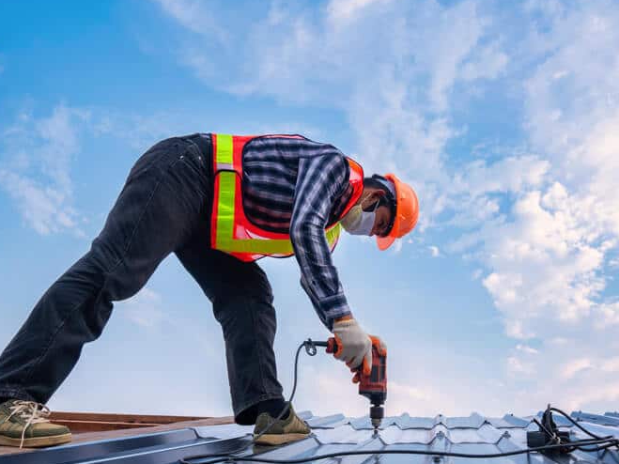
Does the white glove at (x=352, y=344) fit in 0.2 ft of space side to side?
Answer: nope
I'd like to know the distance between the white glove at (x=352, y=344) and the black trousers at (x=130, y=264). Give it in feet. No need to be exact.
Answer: 2 ft
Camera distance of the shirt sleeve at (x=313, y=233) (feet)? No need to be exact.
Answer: 6 ft
